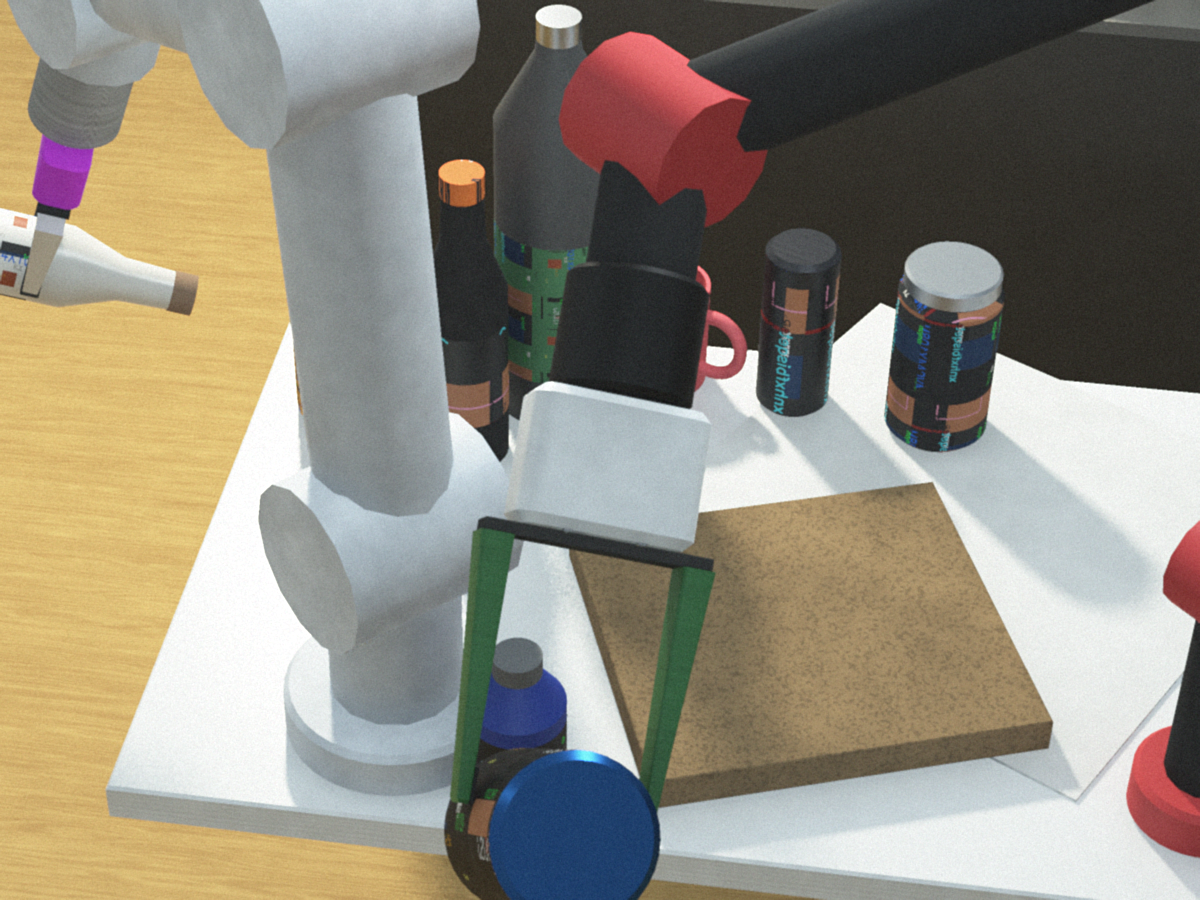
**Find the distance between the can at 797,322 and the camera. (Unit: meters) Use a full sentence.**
The can at 797,322 is at a depth of 1.79 metres.

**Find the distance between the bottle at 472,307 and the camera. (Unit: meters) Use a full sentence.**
The bottle at 472,307 is at a depth of 1.71 metres.

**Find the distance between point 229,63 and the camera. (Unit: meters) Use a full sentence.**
Point 229,63 is at a depth of 1.31 metres.

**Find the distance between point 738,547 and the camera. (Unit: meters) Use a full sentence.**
Point 738,547 is at a depth of 1.70 metres.

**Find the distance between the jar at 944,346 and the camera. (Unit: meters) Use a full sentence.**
The jar at 944,346 is at a depth of 1.75 metres.

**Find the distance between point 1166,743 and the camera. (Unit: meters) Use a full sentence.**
Point 1166,743 is at a depth of 1.55 metres.

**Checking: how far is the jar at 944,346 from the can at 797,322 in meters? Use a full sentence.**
As the crow flies, the jar at 944,346 to the can at 797,322 is 0.11 metres.

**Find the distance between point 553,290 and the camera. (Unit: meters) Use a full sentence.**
The scene depth at point 553,290 is 1.76 metres.

